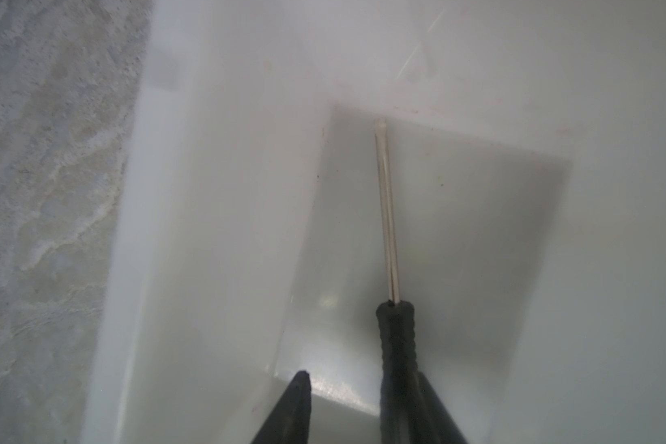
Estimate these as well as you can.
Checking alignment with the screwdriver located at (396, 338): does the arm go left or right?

Right

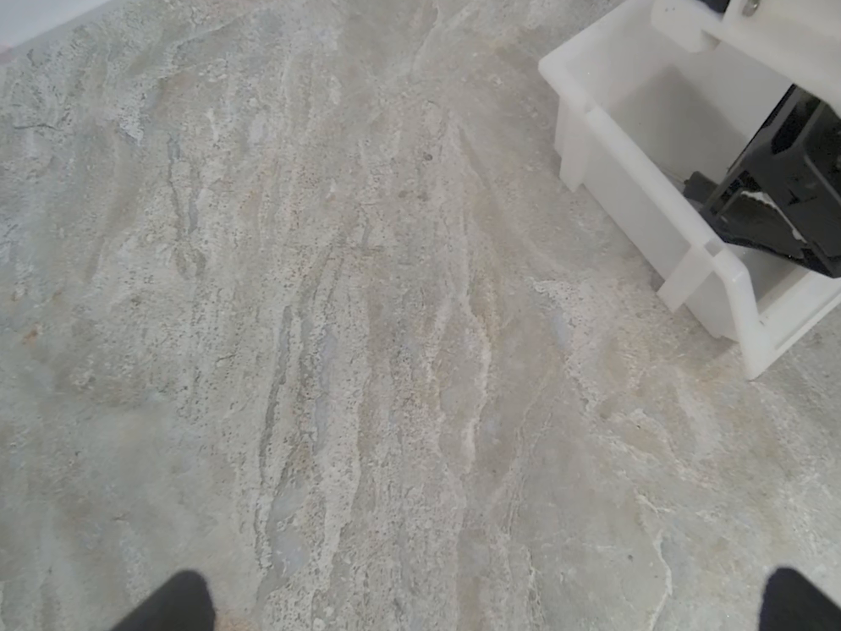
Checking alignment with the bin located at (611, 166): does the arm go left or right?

Right

